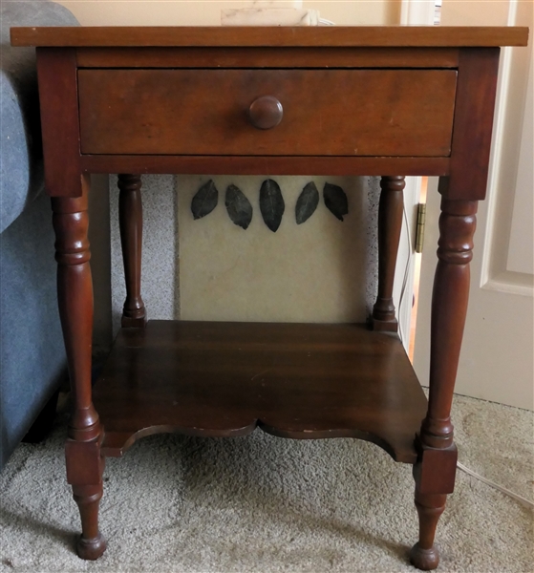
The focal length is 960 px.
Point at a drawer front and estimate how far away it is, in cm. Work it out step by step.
Position in the image: (299, 95)
Opposite edges: (81, 110), (451, 113)
Span in pixels = √((451 - 81)² + (113 - 110)²) = 370 px
True span ≈ 39.5 cm
Distance = focal length · true span / span in pixels = 960 · 39.5 / 370 = 102.5 cm
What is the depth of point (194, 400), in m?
1.26
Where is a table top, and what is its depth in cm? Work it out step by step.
Position in the image: (274, 37)
Opposite edges: (14, 37), (526, 37)
Span in pixels = 526 - 14 = 512 px
True span ≈ 52.9 cm
Distance = focal length · true span / span in pixels = 960 · 52.9 / 512 = 99.2 cm
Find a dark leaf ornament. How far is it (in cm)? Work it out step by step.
Position in the image: (271, 204)
Opposite edges: (268, 180), (274, 232)
Span in pixels = √((274 - 268)² + (232 - 180)²) = 52 px
True span ≈ 8.2 cm
Distance = focal length · true span / span in pixels = 960 · 8.2 / 52 = 151.4 cm
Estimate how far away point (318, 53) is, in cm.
100.4
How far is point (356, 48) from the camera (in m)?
1.00
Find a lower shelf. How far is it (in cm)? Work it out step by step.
Position in the image: (260, 384)
Opposite edges: (99, 378), (420, 390)
Span in pixels = √((420 - 99)² + (390 - 378)²) = 321 px
True span ≈ 43.9 cm
Distance = focal length · true span / span in pixels = 960 · 43.9 / 321 = 131.3 cm
